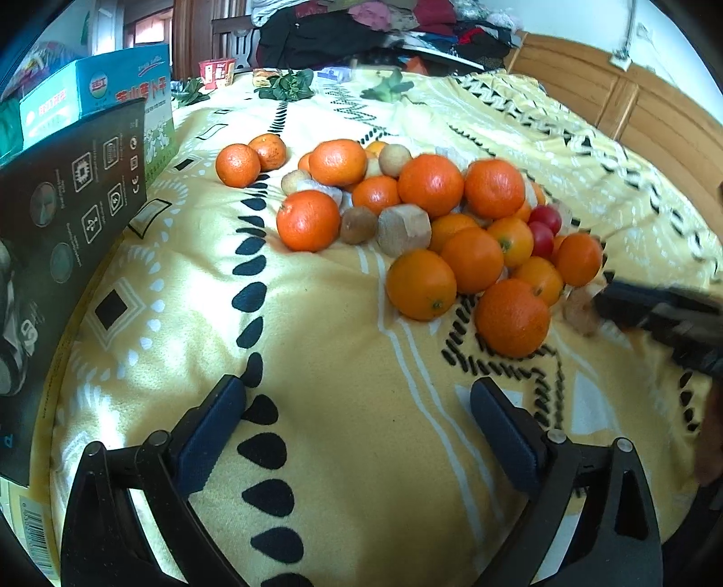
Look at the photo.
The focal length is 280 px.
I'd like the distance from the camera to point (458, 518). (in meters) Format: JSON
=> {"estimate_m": 0.070}
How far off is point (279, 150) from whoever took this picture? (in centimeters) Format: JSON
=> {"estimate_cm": 22.3}
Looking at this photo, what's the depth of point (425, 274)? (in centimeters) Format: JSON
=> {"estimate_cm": 12.5}
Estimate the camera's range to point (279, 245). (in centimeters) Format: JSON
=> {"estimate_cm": 14.9}
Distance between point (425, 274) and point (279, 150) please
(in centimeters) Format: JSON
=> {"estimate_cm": 19.3}
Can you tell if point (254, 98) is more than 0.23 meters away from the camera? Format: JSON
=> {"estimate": true}
